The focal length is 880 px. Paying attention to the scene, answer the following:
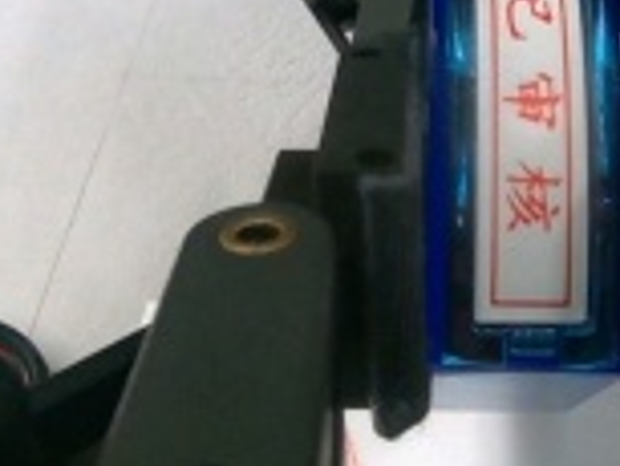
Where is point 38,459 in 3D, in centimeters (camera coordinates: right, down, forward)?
(-2.0, 1.7, 7.2)

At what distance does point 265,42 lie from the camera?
0.344m

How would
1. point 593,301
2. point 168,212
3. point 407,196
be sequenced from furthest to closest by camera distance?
1. point 168,212
2. point 593,301
3. point 407,196

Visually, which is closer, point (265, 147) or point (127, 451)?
point (127, 451)

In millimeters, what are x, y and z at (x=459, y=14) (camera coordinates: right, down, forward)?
(20, -30, 116)

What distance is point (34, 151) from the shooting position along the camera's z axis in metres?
0.321

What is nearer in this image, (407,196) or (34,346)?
(407,196)

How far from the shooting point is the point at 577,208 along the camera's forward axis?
0.106 m

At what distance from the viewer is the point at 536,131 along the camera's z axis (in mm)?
107

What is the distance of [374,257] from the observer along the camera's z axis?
0.298 feet

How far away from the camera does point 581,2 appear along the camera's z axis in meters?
0.115

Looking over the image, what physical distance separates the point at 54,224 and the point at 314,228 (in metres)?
0.232

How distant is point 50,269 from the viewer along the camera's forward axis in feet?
0.953

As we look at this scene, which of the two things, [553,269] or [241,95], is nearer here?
[553,269]

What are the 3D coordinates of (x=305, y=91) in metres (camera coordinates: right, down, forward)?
(-0.001, -0.052, 0.326)

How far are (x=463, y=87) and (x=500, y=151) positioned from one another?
11 mm

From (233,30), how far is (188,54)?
0.067ft

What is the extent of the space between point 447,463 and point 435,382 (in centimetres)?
12.6

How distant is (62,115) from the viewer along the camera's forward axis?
0.330m

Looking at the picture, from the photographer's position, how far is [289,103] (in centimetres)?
32.3

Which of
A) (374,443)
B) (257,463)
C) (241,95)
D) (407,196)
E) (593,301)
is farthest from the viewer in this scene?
(241,95)

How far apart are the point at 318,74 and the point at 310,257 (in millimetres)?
258

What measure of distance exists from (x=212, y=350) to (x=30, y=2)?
1.097 ft
